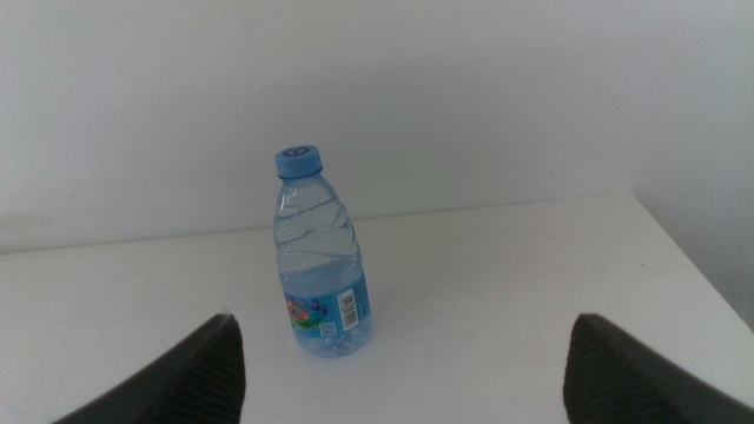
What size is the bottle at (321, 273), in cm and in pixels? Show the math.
Actual span ≈ 16.7 cm
Opposite edges: (299, 146), (336, 356)
Apparent span = √((336 - 299)² + (356 - 146)²) = 213 px
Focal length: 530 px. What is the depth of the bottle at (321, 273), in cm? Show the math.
Distance from the camera = focal length · actual span / apparent span = 530 · 16.7 / 213 = 41.6 cm
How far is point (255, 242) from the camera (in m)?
0.625
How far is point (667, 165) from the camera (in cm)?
60.2
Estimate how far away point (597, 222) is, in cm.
56.9
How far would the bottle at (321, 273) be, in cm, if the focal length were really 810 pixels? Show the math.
Distance from the camera = focal length · actual span / apparent span = 810 · 16.7 / 213 = 63.5 cm
